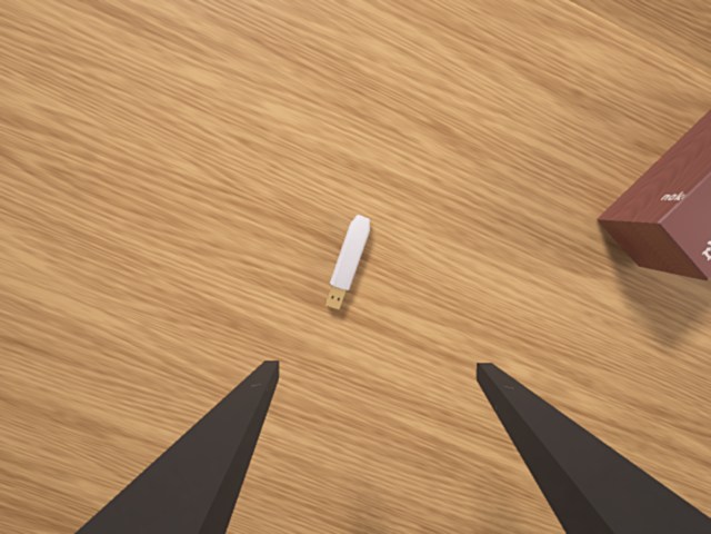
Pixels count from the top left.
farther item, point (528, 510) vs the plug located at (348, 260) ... point (528, 510)
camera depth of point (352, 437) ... 0.274 metres
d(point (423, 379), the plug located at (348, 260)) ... 0.087 metres
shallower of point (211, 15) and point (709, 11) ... point (211, 15)
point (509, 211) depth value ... 0.260 metres
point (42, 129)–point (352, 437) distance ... 0.245 metres
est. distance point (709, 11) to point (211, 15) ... 1.299 metres
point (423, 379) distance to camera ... 0.271 metres
